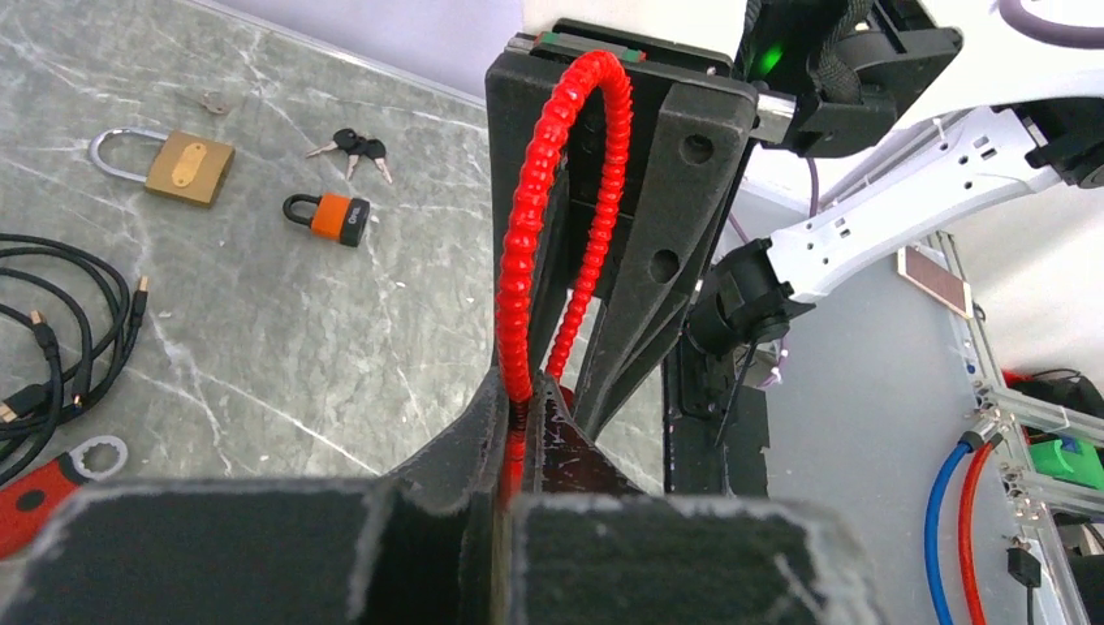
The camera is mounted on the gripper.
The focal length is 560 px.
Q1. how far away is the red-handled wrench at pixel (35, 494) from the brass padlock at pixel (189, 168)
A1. 0.273 m.

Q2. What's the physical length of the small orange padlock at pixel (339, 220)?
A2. 0.077 m.

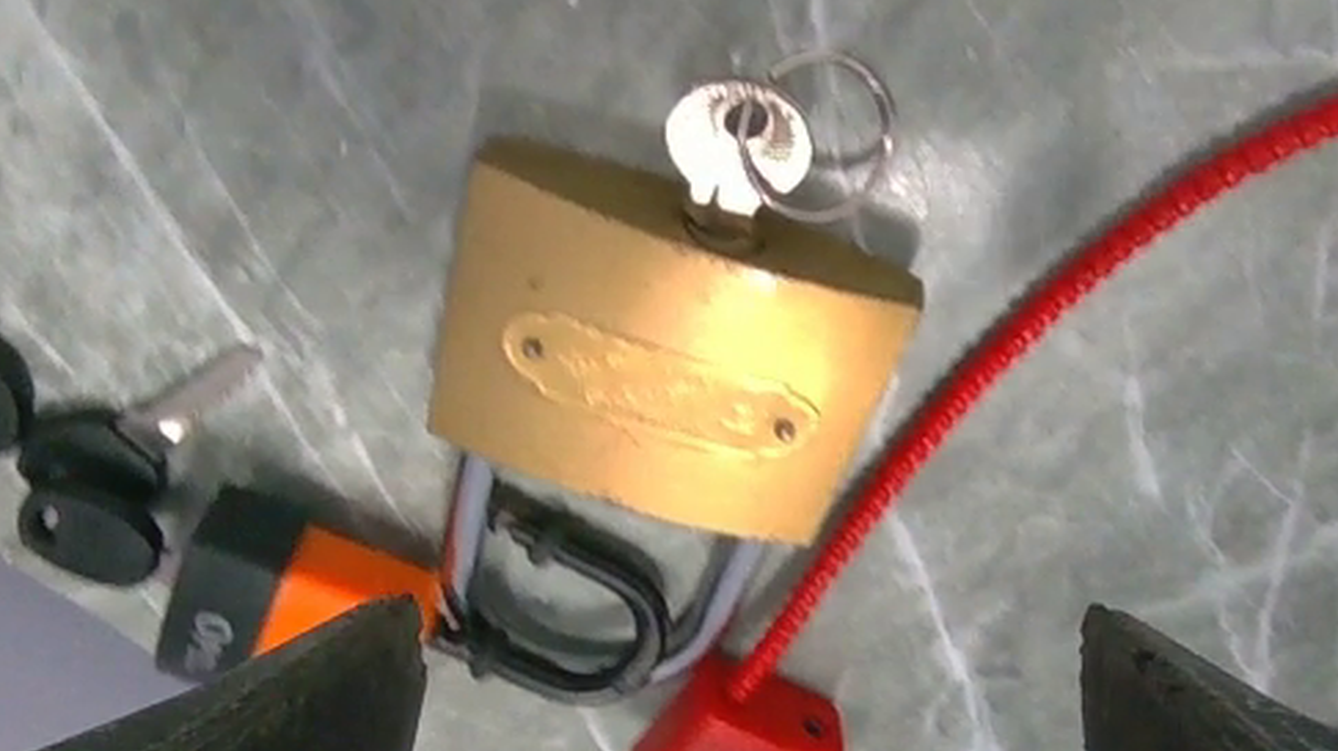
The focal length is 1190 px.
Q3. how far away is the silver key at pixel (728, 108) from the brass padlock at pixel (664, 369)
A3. 0.039 m.

